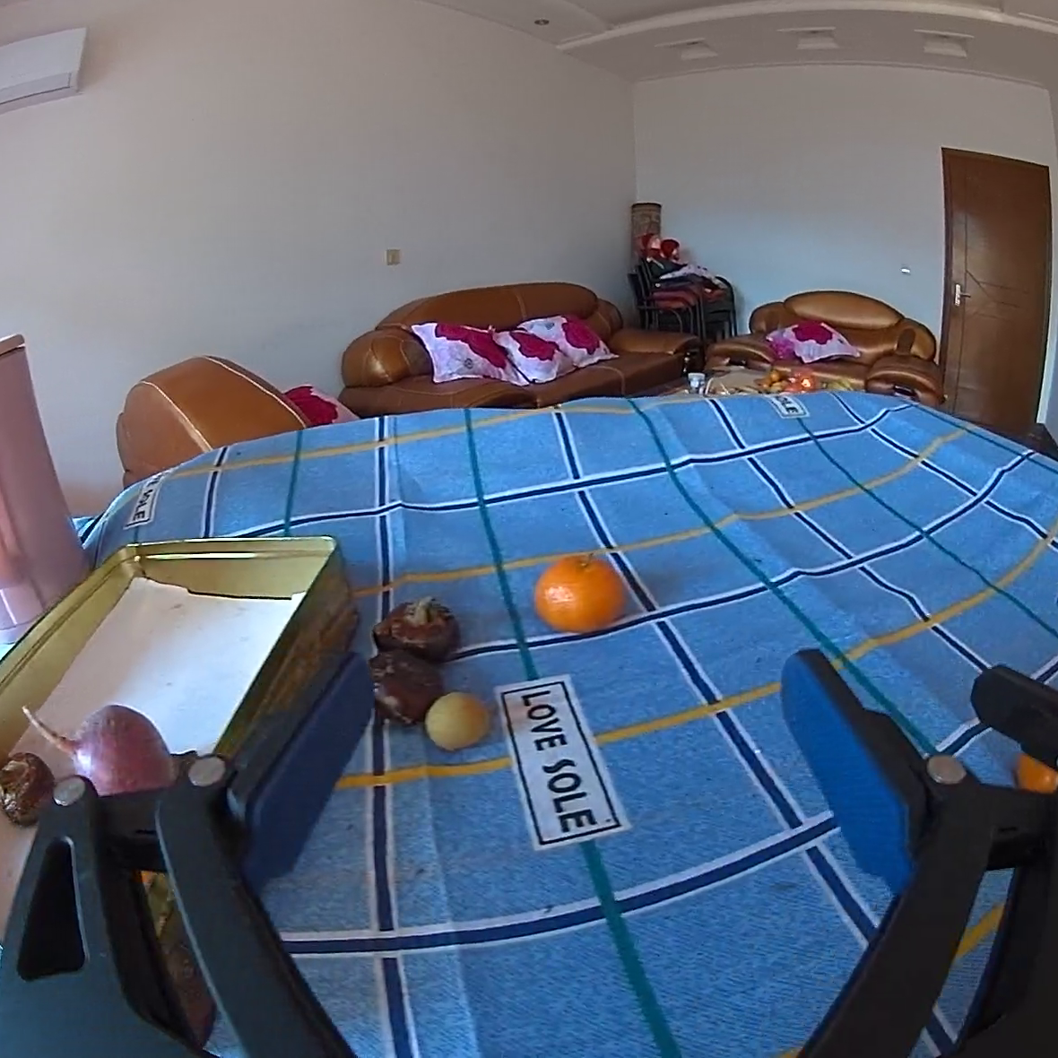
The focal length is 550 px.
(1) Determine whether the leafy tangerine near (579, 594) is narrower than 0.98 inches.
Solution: no
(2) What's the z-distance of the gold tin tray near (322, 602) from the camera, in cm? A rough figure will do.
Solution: 26 centimeters
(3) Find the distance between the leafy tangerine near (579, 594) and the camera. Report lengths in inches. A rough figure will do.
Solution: 11 inches
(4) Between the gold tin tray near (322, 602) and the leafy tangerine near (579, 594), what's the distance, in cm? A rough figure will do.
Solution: 14 centimeters
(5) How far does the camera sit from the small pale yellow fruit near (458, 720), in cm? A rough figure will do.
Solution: 22 centimeters
